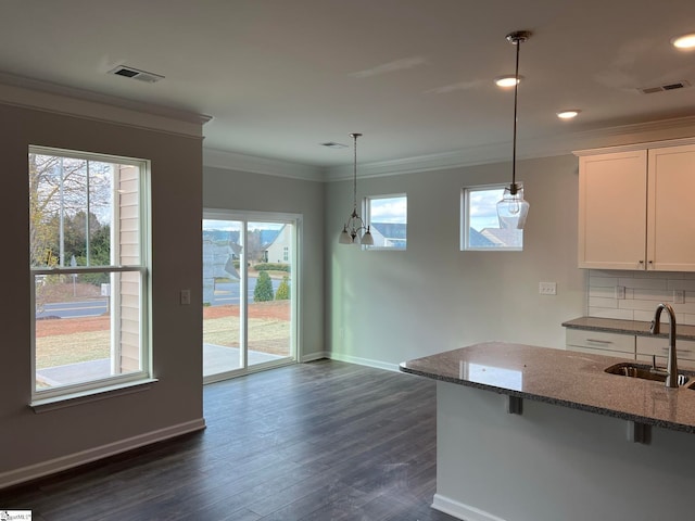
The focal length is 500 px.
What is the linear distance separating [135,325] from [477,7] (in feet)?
10.7

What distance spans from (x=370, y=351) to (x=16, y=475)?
160 inches

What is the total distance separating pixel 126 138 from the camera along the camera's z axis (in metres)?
3.71

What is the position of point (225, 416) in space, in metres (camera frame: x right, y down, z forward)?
(-1.10, 1.40, 4.51)

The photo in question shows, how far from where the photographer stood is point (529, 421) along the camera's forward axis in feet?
8.44

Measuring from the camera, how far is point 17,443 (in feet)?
10.5

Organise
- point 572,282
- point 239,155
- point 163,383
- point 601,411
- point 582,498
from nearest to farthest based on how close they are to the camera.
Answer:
point 601,411 → point 582,498 → point 163,383 → point 572,282 → point 239,155

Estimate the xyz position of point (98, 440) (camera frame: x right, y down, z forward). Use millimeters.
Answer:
(-1774, 1279, 3574)

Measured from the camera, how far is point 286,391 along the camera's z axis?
532cm

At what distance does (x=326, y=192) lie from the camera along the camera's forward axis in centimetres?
691

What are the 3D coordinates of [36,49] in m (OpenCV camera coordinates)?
(-1.66, -1.12, 2.67)

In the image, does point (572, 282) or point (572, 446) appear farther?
point (572, 282)

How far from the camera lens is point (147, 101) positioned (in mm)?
3650

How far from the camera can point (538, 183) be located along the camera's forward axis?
495 centimetres

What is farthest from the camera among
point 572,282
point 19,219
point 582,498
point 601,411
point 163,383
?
point 572,282

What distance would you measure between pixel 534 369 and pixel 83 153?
3279 millimetres

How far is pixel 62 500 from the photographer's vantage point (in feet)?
9.82

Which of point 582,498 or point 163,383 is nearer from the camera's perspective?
point 582,498

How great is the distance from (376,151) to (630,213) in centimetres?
259

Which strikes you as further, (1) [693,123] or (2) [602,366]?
(1) [693,123]

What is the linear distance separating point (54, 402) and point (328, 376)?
316 centimetres

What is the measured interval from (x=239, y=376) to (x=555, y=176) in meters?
4.08

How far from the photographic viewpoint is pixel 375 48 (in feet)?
8.64
